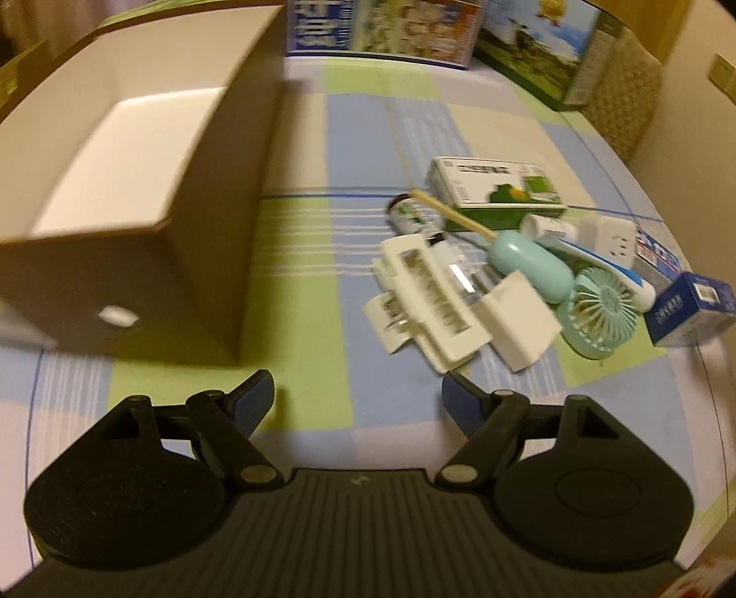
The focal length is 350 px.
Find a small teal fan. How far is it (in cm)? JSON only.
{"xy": [602, 317], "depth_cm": 19.5}
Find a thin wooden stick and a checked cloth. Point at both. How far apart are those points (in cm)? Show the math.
Thin wooden stick: at (453, 214), depth ≈ 24.0 cm
Checked cloth: at (303, 257), depth ≈ 23.1 cm
Offset across the image ≈ 11.1 cm
Depth offset = 24.0 − 23.1 = 0.9 cm
Straight-line distance = √(offset across the image² + depth offset²) = √(11.1² + 0.9²) = 11.1 cm
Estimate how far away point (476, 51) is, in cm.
48.7
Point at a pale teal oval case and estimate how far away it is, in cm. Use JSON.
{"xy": [529, 262], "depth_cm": 22.1}
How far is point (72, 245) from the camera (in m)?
0.082
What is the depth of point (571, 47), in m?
0.334
